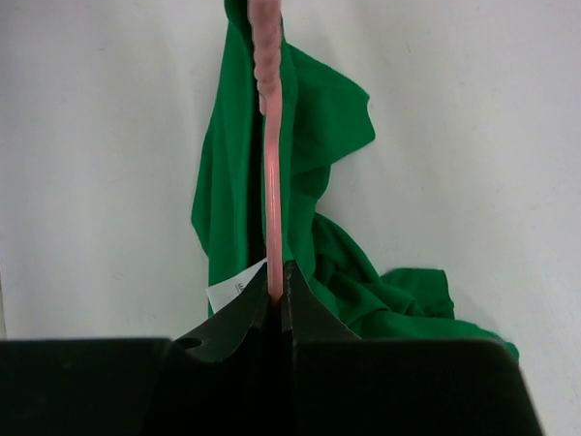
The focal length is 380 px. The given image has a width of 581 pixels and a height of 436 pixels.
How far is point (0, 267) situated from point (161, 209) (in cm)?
14.5

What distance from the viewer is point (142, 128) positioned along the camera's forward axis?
1.199ft

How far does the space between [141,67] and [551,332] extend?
0.46m

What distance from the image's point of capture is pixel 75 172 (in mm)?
353

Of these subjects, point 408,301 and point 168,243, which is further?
point 168,243

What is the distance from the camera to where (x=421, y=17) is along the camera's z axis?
1.329 ft

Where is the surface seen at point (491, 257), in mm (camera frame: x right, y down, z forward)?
(184, 36, 347)

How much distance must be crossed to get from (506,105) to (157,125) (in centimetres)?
34.9

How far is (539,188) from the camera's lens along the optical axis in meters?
0.36

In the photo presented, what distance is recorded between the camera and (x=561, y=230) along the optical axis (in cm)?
35.5

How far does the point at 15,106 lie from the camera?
0.37 meters

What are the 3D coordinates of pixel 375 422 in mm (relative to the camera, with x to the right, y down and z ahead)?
(7, 16, 29)

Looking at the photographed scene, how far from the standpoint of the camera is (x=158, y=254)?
33.8 centimetres

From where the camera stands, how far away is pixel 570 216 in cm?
35.8

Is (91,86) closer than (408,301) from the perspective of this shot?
No

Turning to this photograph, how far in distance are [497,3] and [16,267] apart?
54.7cm

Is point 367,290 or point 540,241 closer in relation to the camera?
point 367,290
